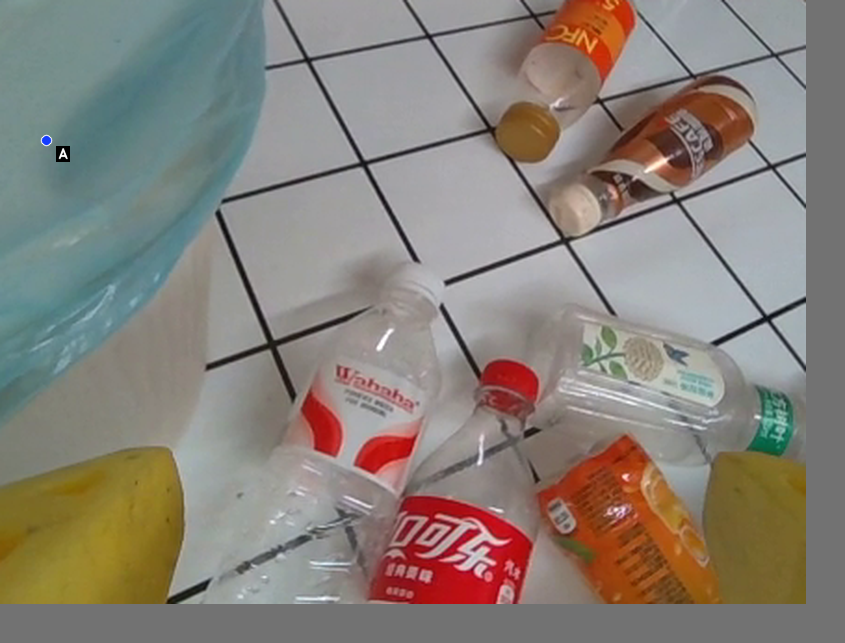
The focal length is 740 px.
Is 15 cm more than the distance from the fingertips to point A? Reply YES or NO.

YES

